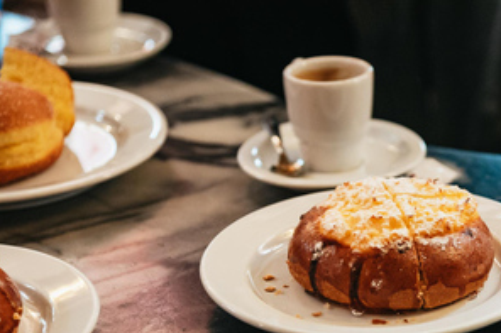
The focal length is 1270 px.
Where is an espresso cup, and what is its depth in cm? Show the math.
Position in the image: (330, 109)
Edges: (325, 56), (334, 171)
Apparent span = √((334 − 325)² + (171 − 56)²) = 115 px
Actual span ≈ 7.4 cm
Depth = focal length × actual span ÷ apparent span = 1270 × 7.4 ÷ 115 = 81.7 cm
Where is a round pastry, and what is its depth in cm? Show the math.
Position in the image: (393, 245)
Edges: (290, 249), (493, 242)
Apparent span = √((493 − 290)² + (249 − 242)²) = 203 px
Actual span ≈ 10.4 cm
Depth = focal length × actual span ÷ apparent span = 1270 × 10.4 ÷ 203 = 65.1 cm
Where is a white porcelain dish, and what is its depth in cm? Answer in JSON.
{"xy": [339, 325], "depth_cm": 63.7}
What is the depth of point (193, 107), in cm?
96.0
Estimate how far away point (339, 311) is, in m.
0.652
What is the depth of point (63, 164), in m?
0.826
